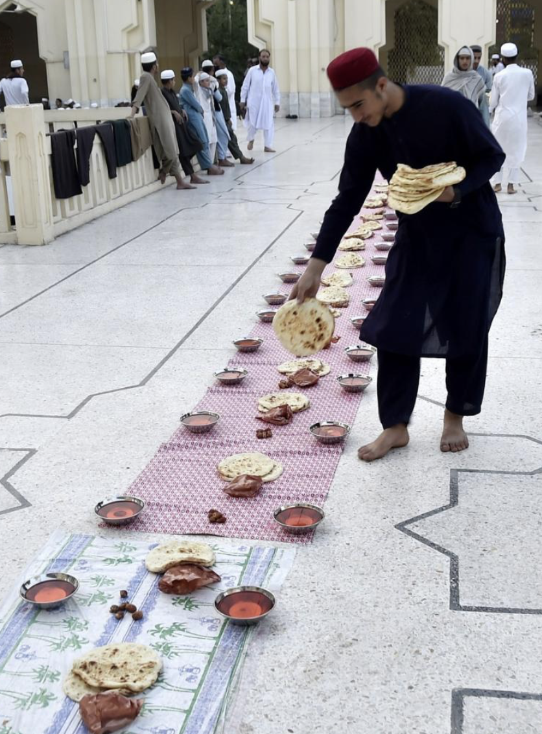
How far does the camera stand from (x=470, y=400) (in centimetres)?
351

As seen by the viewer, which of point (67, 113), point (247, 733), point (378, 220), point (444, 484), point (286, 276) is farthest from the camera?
point (67, 113)

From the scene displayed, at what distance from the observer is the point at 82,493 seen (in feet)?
11.1

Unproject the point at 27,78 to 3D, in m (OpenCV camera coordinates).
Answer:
(-8.41, -9.97, 31.30)

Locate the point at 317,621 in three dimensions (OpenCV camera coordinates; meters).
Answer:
(0.13, 0.72, 2.56)

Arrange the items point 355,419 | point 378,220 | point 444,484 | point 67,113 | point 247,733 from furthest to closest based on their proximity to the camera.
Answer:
1. point 67,113
2. point 378,220
3. point 355,419
4. point 444,484
5. point 247,733

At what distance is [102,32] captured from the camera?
917 inches

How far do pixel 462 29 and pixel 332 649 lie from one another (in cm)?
2207

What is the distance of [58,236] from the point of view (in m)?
8.57

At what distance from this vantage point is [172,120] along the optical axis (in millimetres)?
11430

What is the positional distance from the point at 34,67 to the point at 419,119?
3071cm

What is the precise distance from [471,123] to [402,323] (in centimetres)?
74

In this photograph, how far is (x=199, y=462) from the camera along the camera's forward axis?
143 inches

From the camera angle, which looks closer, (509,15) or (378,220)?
(378,220)

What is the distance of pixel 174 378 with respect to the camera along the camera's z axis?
15.2 feet

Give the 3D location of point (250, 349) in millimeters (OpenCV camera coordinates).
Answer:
(-112, -98, 4992)

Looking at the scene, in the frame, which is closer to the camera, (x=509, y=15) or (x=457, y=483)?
(x=457, y=483)

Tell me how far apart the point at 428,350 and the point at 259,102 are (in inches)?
501

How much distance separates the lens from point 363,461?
3.59 meters

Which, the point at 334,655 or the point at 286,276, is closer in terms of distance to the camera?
the point at 334,655

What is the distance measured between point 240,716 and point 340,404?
2165mm

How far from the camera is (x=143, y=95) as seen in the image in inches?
432

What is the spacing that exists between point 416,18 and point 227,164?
57.3 ft
